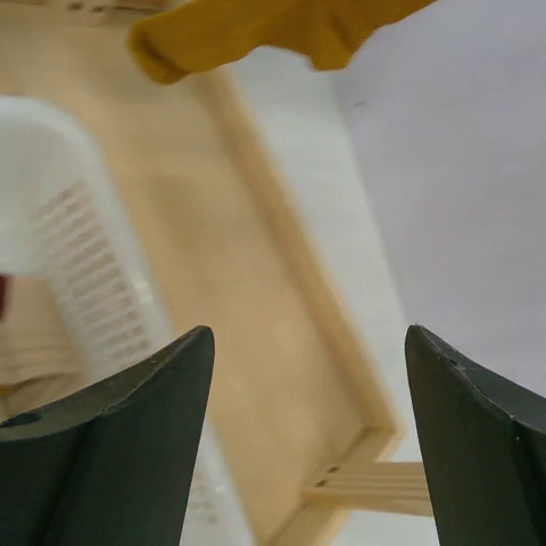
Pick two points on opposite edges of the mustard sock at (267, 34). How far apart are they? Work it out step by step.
Physical size ≈ 17.5 cm
Opposite edges: (129, 46), (387, 24)
Apparent size = sqrt((387 - 129)^2 + (46 - 24)^2) = 259 px
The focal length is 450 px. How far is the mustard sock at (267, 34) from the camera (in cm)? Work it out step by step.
Depth = focal length * physical size / apparent size = 450 * 17.5 / 259 = 30.4 cm
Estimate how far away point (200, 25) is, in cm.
29.4
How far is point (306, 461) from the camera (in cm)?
46.8
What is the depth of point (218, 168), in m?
0.49
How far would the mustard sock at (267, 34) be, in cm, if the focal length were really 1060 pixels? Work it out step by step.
Depth = focal length * physical size / apparent size = 1060 * 17.5 / 259 = 71.6 cm
